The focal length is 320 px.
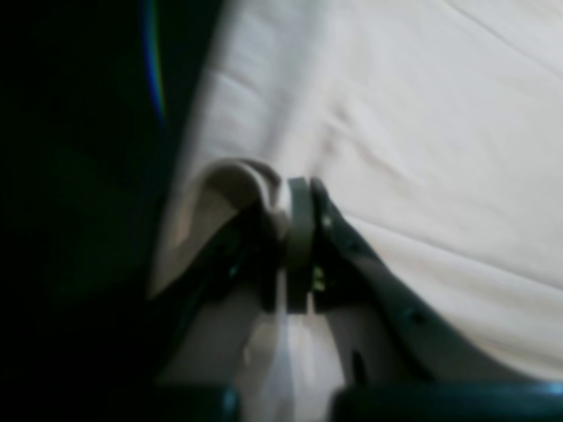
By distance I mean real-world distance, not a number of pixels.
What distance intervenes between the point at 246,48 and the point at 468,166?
5.60 inches

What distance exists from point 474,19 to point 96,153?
0.819 feet

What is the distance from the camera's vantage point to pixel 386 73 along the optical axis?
0.182 metres

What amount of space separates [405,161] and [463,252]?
0.187 ft

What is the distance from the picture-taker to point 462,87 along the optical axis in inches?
7.83

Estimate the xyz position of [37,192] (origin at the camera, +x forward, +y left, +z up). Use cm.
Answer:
(11.3, 8.5, 0.6)

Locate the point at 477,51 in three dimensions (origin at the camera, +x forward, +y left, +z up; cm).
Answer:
(21.0, -13.2, 10.7)

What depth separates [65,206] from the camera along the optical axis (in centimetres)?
11.4

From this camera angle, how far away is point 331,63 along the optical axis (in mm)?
169

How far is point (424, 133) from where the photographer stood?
0.596 ft

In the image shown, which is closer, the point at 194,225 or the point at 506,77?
the point at 194,225

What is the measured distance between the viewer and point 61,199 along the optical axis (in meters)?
0.114

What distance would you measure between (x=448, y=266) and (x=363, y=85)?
0.348 feet

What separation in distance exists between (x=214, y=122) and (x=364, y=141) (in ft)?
0.250

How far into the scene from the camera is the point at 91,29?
0.432 ft

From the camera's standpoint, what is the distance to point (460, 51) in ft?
0.672

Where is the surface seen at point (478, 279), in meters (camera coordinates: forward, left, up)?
(0.164, -0.104, -0.036)

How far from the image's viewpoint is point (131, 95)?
5.14 inches

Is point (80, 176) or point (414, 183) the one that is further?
point (414, 183)
